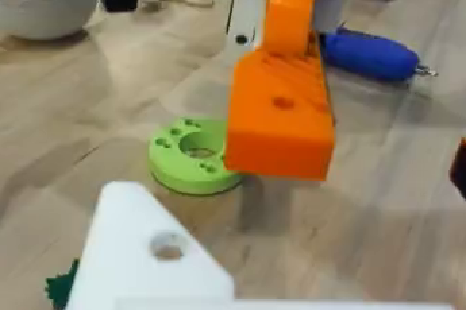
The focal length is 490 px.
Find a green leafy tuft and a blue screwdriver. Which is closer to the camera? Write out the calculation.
Green leafy tuft: at (57, 282), depth ~ 30.0 cm
Blue screwdriver: at (370, 54), depth ~ 54.3 cm
Compare the depths: 30.0 < 54.3
Closer: green leafy tuft
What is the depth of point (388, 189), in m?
0.419
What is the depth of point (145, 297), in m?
0.129
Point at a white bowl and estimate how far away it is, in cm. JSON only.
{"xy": [38, 0], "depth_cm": 54.3}
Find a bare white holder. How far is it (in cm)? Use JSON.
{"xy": [156, 263], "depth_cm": 14.1}
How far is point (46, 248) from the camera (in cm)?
35.5
